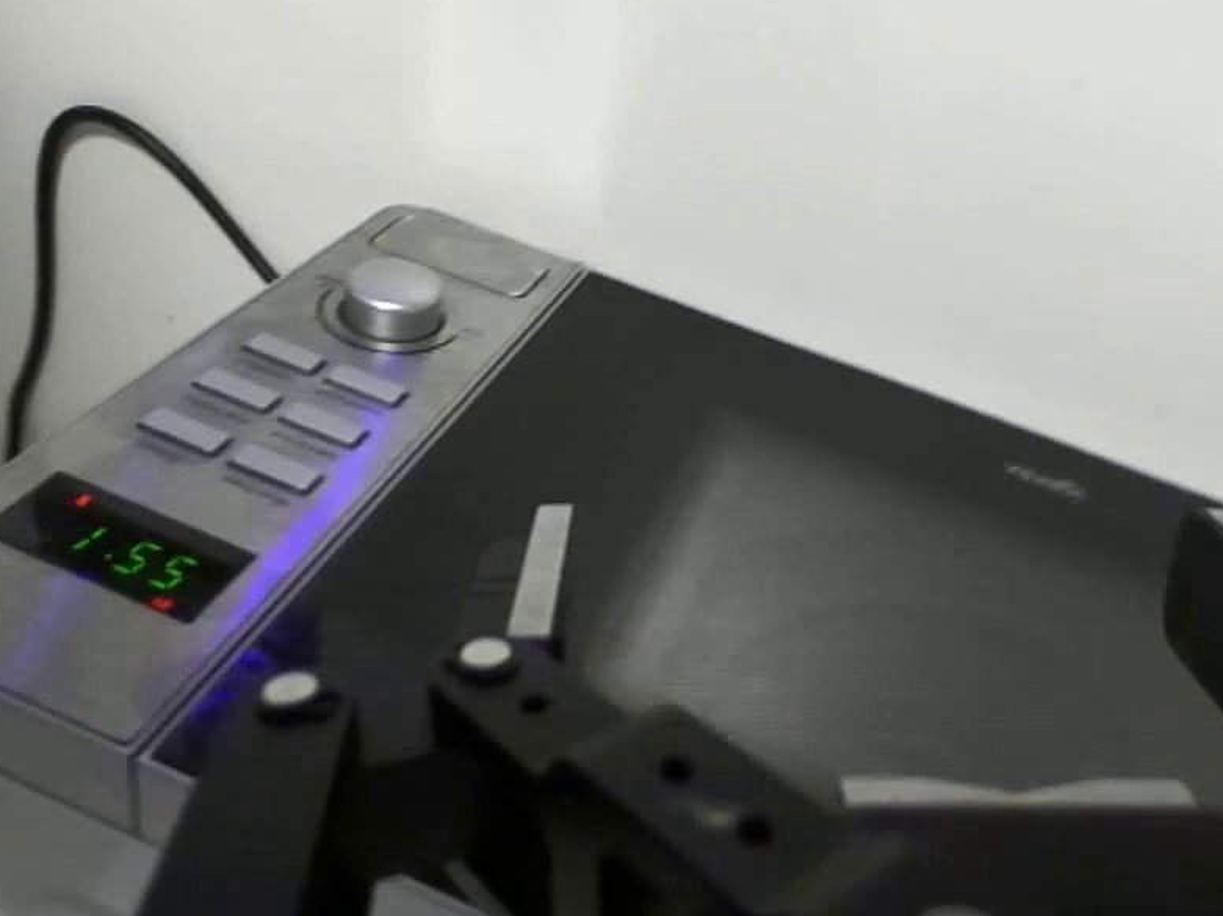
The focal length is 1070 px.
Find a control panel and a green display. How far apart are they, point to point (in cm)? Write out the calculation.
Control panel: pixel (256, 400), depth ≈ 29.8 cm
Green display: pixel (122, 542), depth ≈ 24.9 cm
Gap in the image plane ≈ 3.6 cm
Depth gap = 29.8 - 24.9 = 4.9 cm
Distance = √(gap in the image plane² + depth gap²) = √(3.6² + 4.9²) = 6.1 cm
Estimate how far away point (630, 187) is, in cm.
39.9
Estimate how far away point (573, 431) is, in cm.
32.5
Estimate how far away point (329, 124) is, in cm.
42.3
